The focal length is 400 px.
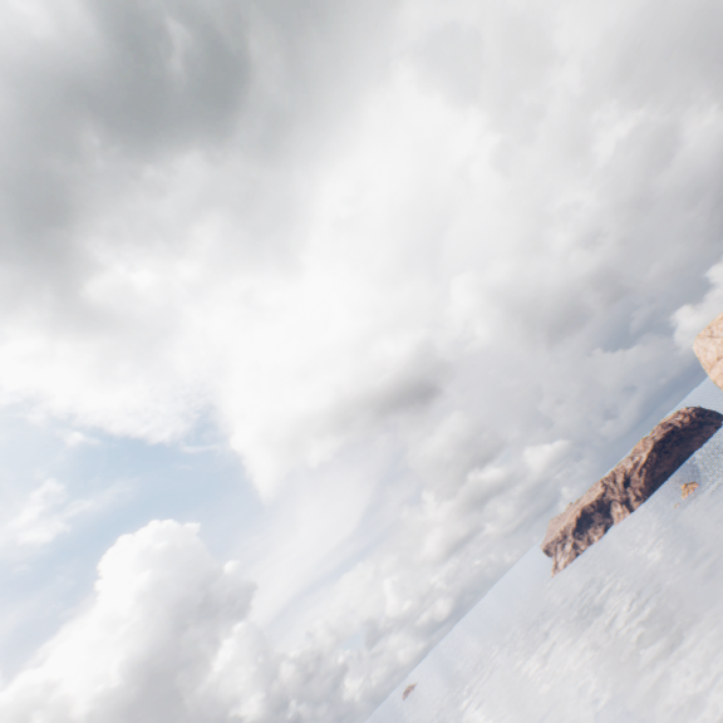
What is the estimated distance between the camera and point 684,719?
162 feet

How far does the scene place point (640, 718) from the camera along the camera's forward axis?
184 feet

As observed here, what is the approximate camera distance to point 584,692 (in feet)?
247

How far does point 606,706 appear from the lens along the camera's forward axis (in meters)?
65.4

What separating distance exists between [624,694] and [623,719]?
19.4ft

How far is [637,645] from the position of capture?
73311 millimetres

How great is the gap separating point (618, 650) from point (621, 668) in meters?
7.68

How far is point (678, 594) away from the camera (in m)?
76.3

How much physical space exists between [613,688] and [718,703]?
2625 cm

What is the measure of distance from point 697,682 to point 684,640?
37.8 ft

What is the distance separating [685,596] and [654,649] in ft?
41.2

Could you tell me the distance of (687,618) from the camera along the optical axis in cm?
6715

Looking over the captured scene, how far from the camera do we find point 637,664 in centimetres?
6807

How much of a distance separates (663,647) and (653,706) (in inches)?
526

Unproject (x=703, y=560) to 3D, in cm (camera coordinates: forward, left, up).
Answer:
(7907, -6629, -3862)

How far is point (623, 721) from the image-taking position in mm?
58864

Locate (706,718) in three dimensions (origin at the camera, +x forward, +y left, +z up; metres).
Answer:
(46.72, -39.41, -40.92)

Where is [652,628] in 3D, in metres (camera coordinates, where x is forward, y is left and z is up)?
(74.04, -52.78, -48.55)
